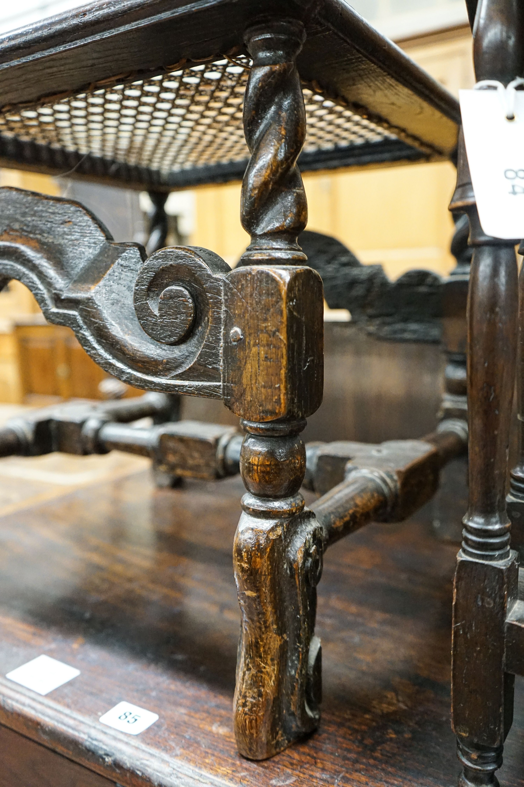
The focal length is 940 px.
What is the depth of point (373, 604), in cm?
73.2
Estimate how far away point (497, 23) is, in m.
0.471
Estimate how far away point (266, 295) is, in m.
0.499
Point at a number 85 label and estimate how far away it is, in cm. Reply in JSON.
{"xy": [129, 718], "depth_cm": 56.9}
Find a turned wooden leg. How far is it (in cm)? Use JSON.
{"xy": [272, 412], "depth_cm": 50.4}
